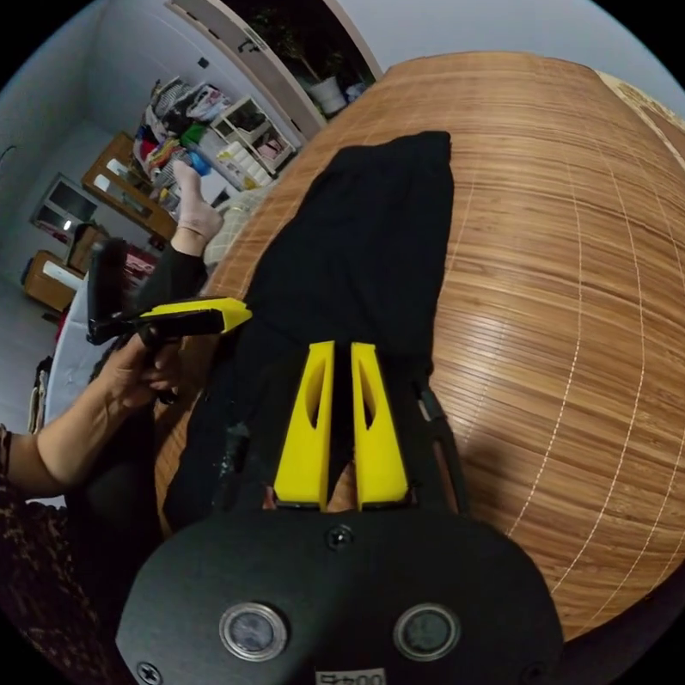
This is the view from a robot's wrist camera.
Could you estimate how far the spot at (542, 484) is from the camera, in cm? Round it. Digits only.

12

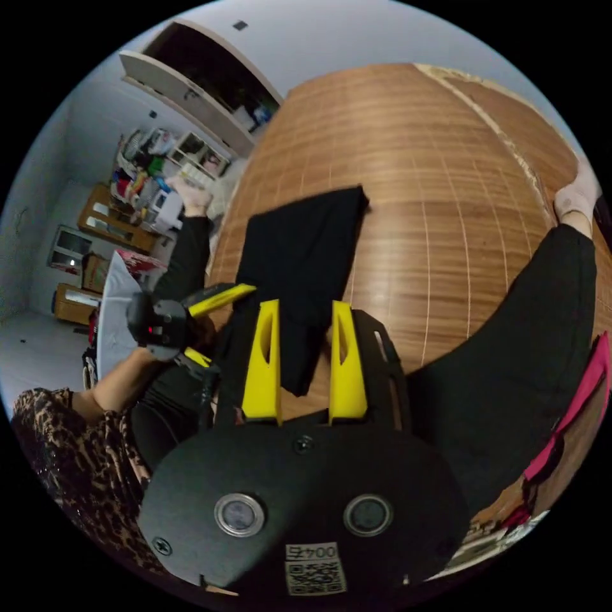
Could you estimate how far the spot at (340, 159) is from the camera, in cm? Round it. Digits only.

36

